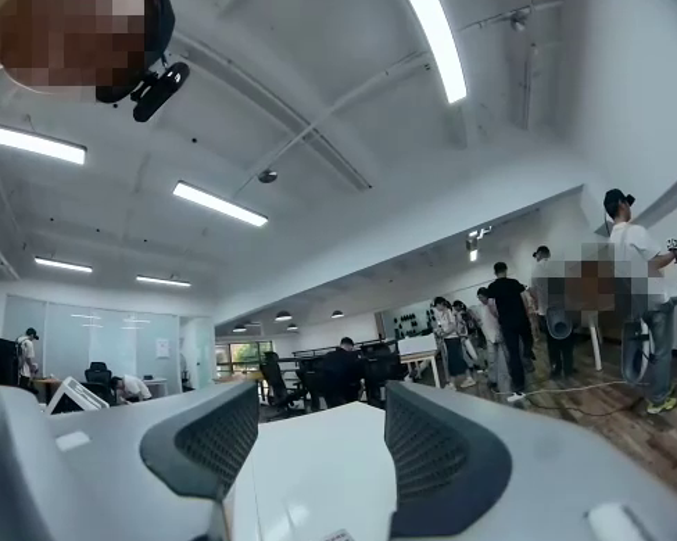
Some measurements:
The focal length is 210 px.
**Question:** Can you tell how far the surface at [262, 267] is from the camera? A rough figure will do. Write numbers in words.
**Answer:** four hundred thirty-one centimetres

**Question:** How far from the camera would you say the surface at [290, 439] is? A rough figure will do. Write numbers in words.
**Answer:** twenty-six centimetres

**Question:** From this vantage point, how far off is the surface at [171, 376]? A rough figure will do. Write numbers in words.
**Answer:** three hundred seventy-one centimetres

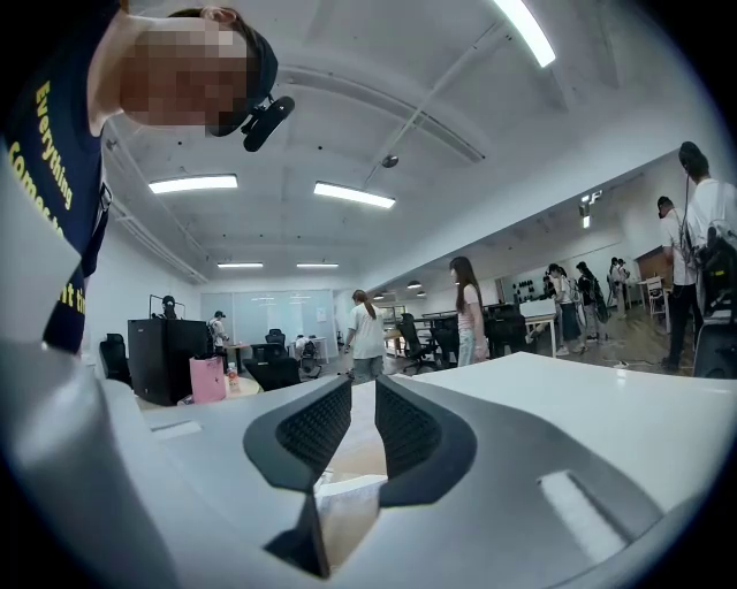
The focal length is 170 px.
**Question:** Can you tell how far the surface at [367, 430] is from the camera? A rough figure will do. Write numbers in words.
**Answer:** fifty-two centimetres

**Question:** How far from the camera would you say the surface at [491, 327] is? A rough figure will do. Write numbers in words.
**Answer:** one hundred eighty centimetres

**Question:** From this vantage point, how far off is the surface at [432, 356]? A rough figure will do. Write numbers in words.
**Answer:** three hundred thirty-six centimetres

